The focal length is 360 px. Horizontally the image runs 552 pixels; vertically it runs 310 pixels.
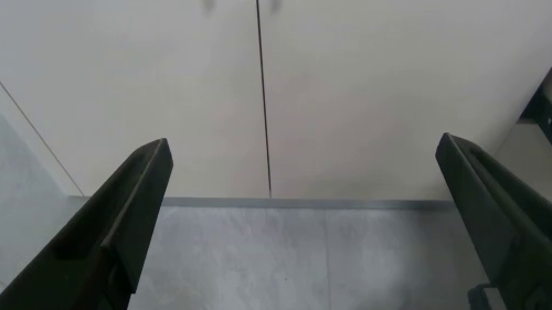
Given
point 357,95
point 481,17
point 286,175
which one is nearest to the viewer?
point 481,17

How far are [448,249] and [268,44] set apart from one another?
0.647 metres

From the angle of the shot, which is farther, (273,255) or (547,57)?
(273,255)

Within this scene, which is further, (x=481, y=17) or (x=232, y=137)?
(x=232, y=137)

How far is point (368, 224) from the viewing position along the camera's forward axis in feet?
2.860

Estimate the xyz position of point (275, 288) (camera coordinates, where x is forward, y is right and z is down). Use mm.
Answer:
(775, -1, 294)

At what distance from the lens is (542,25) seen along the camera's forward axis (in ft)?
1.513

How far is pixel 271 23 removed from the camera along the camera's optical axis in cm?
46.7

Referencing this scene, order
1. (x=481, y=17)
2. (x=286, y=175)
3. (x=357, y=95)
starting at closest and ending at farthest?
(x=481, y=17), (x=357, y=95), (x=286, y=175)

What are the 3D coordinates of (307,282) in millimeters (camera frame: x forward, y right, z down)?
(780, 70, 284)

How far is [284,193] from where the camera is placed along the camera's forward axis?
761 millimetres

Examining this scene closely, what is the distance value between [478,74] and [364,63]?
0.172 meters

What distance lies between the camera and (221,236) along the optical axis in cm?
86.3

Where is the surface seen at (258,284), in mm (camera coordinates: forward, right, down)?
(781, -38, 286)

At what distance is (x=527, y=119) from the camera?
1.927ft

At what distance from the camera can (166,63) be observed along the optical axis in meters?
0.518

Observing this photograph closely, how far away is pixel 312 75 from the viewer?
0.529 meters

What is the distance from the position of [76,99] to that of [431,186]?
0.682m

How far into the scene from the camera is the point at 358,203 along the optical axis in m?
0.890

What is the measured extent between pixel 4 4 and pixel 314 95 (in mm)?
429

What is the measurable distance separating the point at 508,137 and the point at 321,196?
0.368 m

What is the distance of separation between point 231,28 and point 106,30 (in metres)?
0.168

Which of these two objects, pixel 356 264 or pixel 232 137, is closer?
pixel 232 137
